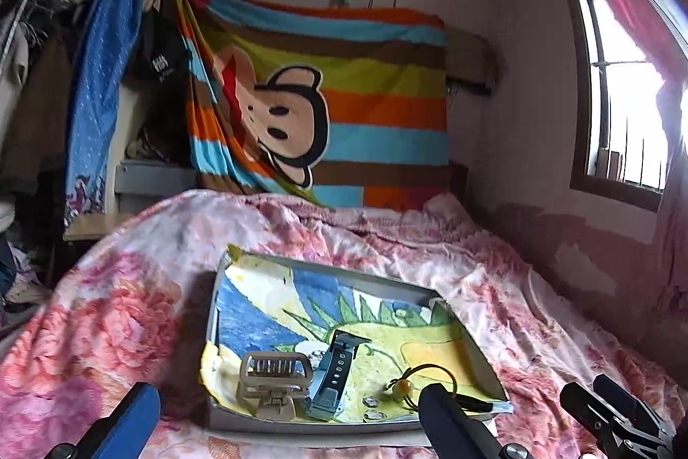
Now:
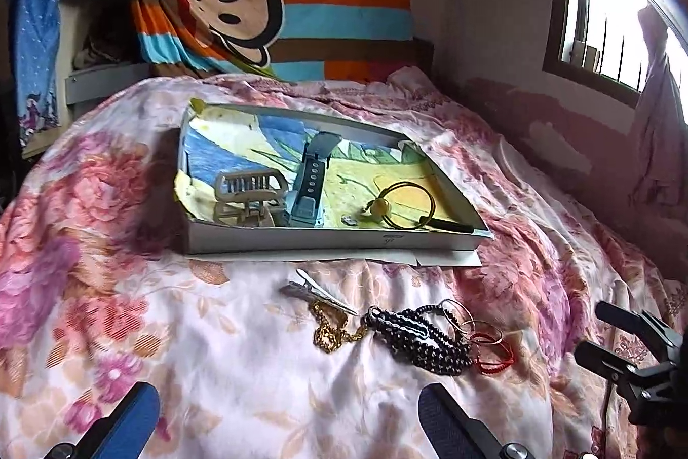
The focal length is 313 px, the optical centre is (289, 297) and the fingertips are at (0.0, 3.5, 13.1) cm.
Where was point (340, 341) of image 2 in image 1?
out of view
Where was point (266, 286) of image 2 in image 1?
out of view
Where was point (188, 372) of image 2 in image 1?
out of view
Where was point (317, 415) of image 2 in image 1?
out of view
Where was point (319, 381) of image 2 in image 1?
out of view
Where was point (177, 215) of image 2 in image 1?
[201, 391]
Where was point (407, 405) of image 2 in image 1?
out of view
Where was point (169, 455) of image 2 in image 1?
out of view
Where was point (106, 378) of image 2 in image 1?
out of view
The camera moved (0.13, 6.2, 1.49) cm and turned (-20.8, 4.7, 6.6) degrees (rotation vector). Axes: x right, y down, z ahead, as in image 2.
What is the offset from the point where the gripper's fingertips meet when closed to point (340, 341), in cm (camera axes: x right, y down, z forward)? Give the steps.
Match in image 1: out of view, so can't triangulate
Estimated depth: about 21.7 cm
Right of the camera = (x - centre x) * depth / focal length = (340 - 289) * 21.7 / 313 = 3.5 cm
Down from the camera = (y - centre y) * depth / focal length = (341 - 297) * 21.7 / 313 = 3.1 cm
From the fingertips = (right, down, depth) - fingertips = (3.5, 3.1, 21.7) - (0.0, 3.5, 13.1) = (3.5, -0.4, 8.6) cm
Between the fingers? no
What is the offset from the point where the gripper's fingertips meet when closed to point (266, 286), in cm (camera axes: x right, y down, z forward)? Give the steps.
Match in image 1: out of view, so can't triangulate
Estimated depth: about 23.6 cm
Right of the camera = (x - centre x) * depth / focal length = (266 - 289) * 23.6 / 313 = -1.7 cm
Down from the camera = (y - centre y) * depth / focal length = (286 - 297) * 23.6 / 313 = -0.8 cm
From the fingertips = (right, down, depth) - fingertips = (-1.7, -0.8, 23.6) - (0.0, 3.5, 13.1) = (-1.7, -4.3, 10.5) cm
Between the fingers? no
